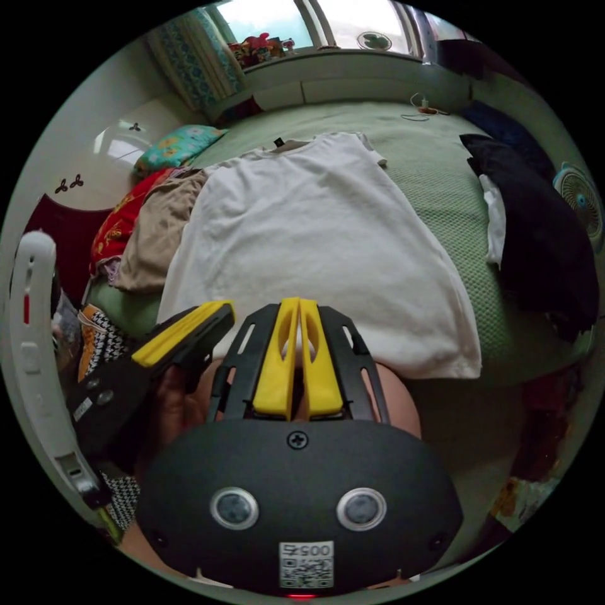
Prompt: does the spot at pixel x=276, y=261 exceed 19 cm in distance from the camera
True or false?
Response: true

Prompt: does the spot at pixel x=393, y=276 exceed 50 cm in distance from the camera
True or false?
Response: false

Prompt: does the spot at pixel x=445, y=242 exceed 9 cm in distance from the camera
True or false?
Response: true

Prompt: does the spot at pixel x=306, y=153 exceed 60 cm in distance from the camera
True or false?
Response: false

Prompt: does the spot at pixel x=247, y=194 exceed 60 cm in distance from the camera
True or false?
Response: false

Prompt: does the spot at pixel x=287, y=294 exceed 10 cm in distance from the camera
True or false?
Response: true

